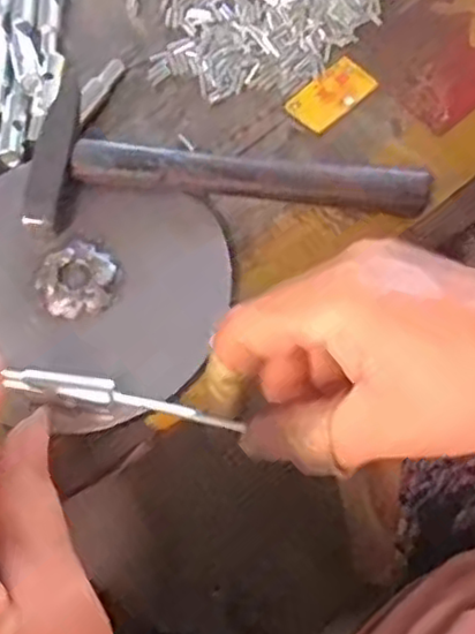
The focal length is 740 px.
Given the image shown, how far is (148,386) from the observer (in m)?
0.295

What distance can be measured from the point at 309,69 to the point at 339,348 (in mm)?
177

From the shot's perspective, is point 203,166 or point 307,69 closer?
point 203,166

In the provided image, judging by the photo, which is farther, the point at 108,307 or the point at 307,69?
the point at 307,69

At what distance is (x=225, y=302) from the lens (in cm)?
31.0

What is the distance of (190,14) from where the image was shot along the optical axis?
1.254 ft

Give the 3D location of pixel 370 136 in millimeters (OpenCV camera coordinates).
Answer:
(65, -88, 355)

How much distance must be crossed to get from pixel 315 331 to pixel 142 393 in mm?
79

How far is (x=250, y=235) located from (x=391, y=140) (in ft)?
0.282

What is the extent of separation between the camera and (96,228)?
32.7cm

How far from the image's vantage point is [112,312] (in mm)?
310

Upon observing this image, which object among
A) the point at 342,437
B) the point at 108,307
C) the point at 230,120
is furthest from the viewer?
the point at 230,120

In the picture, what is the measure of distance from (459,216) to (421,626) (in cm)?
20.9

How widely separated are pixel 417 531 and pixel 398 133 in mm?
284

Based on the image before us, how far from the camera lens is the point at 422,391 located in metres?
0.250

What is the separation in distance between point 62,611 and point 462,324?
6.20 inches

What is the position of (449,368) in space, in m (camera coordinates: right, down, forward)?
(0.070, 0.017, 0.247)

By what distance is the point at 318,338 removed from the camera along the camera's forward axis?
25.5 centimetres

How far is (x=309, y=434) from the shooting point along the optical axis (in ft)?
0.864

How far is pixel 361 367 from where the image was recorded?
0.830 feet

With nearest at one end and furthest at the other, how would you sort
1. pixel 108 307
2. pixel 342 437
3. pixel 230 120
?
pixel 342 437, pixel 108 307, pixel 230 120

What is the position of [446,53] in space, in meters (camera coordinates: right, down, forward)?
(0.107, -0.135, 0.372)
